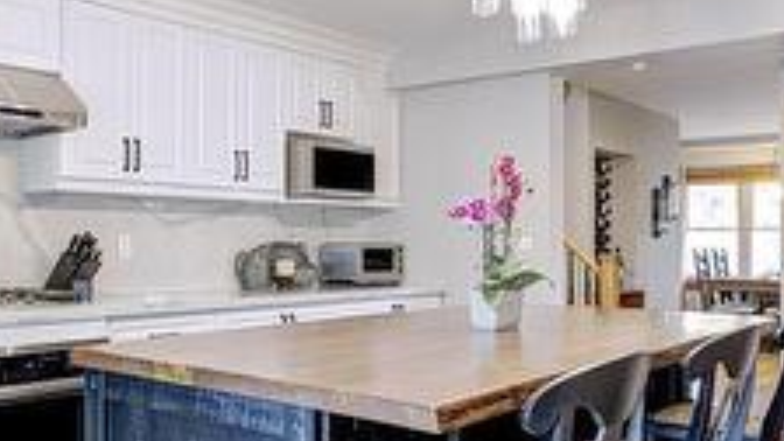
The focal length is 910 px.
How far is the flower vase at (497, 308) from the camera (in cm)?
272.1
